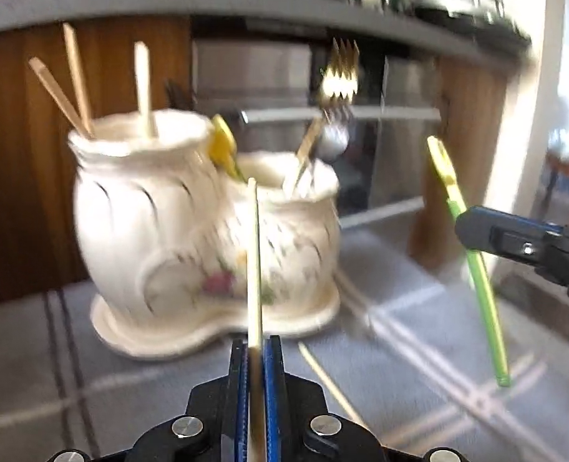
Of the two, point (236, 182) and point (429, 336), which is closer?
point (236, 182)

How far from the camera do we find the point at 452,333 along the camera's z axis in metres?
0.297

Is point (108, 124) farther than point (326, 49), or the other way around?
point (326, 49)

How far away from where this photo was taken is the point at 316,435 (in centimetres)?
7.6

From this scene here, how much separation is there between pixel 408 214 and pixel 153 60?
27.77 inches

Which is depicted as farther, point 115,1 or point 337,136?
point 115,1

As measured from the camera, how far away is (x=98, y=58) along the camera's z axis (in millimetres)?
395

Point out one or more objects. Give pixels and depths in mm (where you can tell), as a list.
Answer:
- grey striped cloth (20, 381): 208 mm
- wooden chopstick (255, 250)
- white double-pot ceramic holder (195, 231): 210 mm
- gold fork (339, 72): 287 mm

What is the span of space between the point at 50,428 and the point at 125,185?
6.19 inches

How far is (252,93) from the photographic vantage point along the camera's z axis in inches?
21.52

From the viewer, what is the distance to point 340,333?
0.292 meters

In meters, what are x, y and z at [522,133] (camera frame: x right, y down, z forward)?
(0.756, -0.320, 1.025)

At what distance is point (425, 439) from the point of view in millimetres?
204

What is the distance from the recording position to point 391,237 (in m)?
0.921

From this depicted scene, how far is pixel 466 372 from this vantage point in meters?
0.257

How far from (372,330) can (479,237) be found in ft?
0.487

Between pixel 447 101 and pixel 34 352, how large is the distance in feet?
3.100

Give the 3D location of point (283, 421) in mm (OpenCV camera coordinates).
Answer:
(0, 44, 81)
